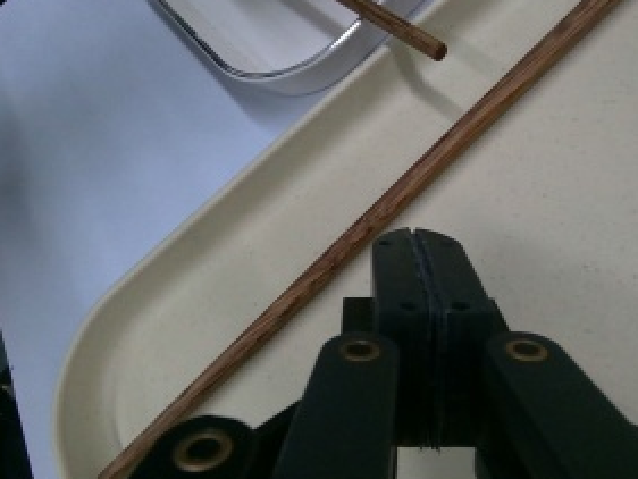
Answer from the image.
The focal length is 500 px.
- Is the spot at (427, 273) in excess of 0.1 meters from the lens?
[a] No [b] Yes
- a
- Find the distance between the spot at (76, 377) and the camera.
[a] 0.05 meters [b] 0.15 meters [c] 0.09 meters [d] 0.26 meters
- b
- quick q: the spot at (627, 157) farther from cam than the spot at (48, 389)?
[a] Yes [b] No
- b
